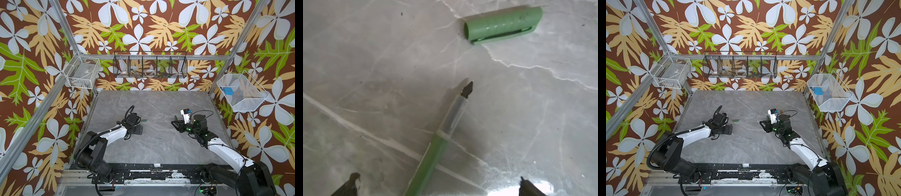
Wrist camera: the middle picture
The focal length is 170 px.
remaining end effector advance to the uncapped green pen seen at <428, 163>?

Roughly 0.9 inches.

